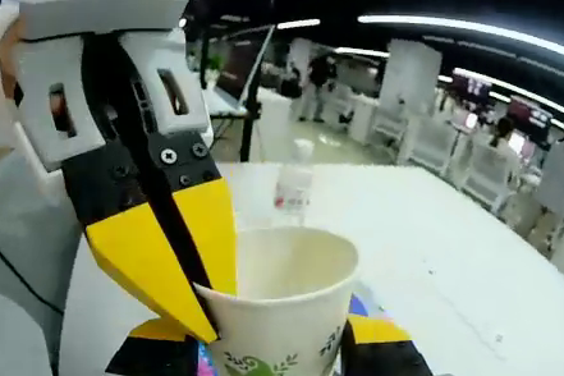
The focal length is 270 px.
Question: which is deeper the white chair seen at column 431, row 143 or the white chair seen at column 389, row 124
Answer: The white chair seen at column 389, row 124.

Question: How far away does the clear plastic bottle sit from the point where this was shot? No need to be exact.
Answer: 0.41 m.

